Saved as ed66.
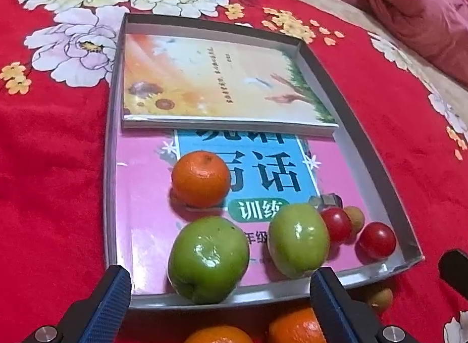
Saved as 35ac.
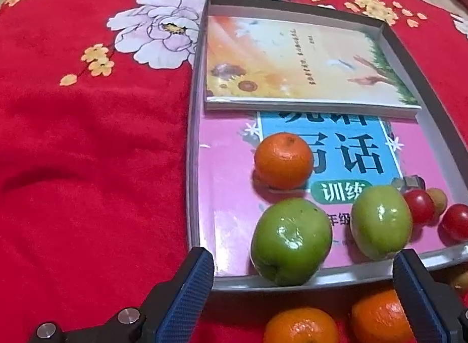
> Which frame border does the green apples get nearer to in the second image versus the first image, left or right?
right
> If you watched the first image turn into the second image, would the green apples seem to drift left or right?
right
